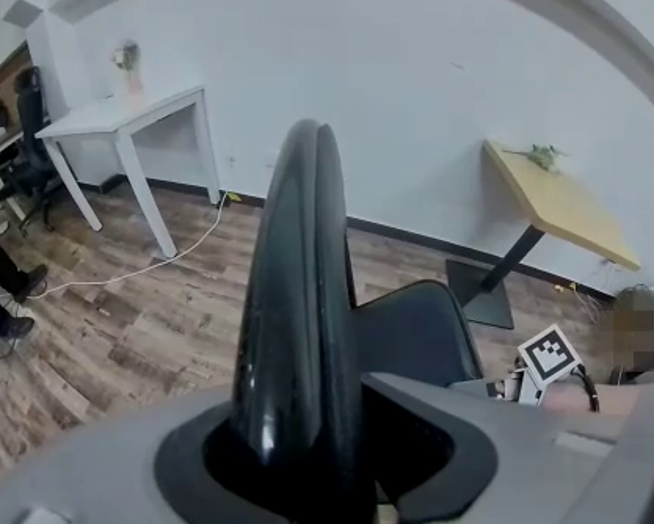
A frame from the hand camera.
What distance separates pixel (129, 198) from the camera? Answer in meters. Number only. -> 1.497
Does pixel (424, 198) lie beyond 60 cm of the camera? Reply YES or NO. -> YES
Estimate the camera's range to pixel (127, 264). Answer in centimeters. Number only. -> 113.3
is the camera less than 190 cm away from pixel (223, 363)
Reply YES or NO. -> YES
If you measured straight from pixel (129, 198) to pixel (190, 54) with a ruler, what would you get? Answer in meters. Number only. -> 1.210
